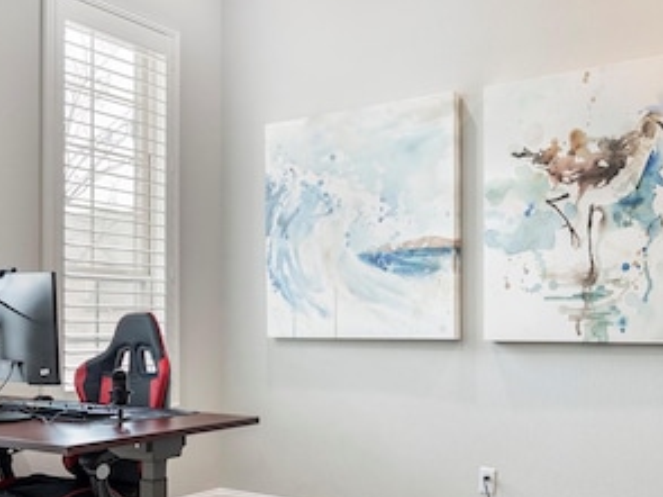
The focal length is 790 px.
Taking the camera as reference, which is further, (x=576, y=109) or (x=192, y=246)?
(x=192, y=246)

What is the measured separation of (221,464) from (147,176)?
5.61 feet

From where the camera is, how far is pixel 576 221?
11.1 ft

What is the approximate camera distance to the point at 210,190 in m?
4.77

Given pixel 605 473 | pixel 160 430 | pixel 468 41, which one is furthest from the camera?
pixel 468 41

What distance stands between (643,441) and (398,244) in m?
1.51

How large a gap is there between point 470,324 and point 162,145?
2002 millimetres

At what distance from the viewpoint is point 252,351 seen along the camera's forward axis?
4580 millimetres

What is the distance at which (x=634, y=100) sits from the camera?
3.29 m

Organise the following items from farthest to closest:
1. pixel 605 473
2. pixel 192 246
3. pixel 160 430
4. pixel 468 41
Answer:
pixel 192 246 > pixel 468 41 > pixel 605 473 > pixel 160 430

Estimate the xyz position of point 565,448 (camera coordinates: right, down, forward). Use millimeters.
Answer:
(1053, 899, 3398)

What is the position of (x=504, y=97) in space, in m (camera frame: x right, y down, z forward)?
(0.80, -0.69, 3.66)

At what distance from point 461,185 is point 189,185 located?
1.66 metres

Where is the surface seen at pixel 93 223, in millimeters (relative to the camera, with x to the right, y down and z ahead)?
(-1199, -112, 4158)

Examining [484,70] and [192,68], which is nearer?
[484,70]

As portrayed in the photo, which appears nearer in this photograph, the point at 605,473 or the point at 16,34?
the point at 605,473

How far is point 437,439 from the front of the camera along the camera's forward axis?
12.5 ft

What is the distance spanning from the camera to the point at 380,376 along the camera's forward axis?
4043mm

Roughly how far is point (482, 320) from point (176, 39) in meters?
2.37

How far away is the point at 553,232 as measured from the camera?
3.45 meters

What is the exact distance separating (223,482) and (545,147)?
8.79 feet

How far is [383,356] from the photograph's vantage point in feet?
13.3

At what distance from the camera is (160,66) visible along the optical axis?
4.57 meters
